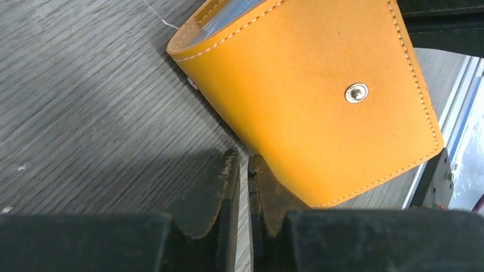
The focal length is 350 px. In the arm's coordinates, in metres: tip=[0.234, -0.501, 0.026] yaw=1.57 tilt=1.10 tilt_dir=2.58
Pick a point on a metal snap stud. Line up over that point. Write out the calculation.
Metal snap stud: pixel (355, 93)
Going straight down, the gripper lands at: (232, 157)
Error right in the picture ≈ 0.016 m
Error up in the picture ≈ 0.027 m
Picture right, in the arm's axes = (cos(yaw), sin(yaw)) = (cos(1.57), sin(1.57)) = (0.001, 1.000)
Picture up, in the arm's axes = (-sin(yaw), cos(yaw)) = (-1.000, 0.001)
Move = error right × picture right + error up × picture up = 0.016 × (0.001, 1.000) + 0.027 × (-1.000, 0.001) = (-0.027, 0.016) m
Target = tip + move = (0.234, -0.501) + (-0.027, 0.016) = (0.207, -0.485) m
Length of the move = √((-0.027)² + 0.016²) = 0.031 m
Already lined up (within 0.02 m)? 0.031 ≥ 0.02, so no
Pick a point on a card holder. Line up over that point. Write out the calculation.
Card holder: pixel (303, 71)
Going straight down, the gripper lands at: (232, 157)
Error right in the picture ≈ -0.004 m
Error up in the picture ≈ 0.034 m
Picture right, in the arm's axes = (cos(yaw), sin(yaw)) = (cos(1.57), sin(1.57)) = (0.001, 1.000)
Picture up, in the arm's axes = (-sin(yaw), cos(yaw)) = (-1.000, 0.001)
Move = error right × picture right + error up × picture up = -0.004 × (0.001, 1.000) + 0.034 × (-1.000, 0.001) = (-0.034, -0.004) m
Target = tip + move = (0.234, -0.501) + (-0.034, -0.004) = (0.200, -0.505) m
Length of the move = √((-0.034)² + (-0.004)²) = 0.034 m
Already lined up (within 0.02 m)? 0.034 ≥ 0.02, so no
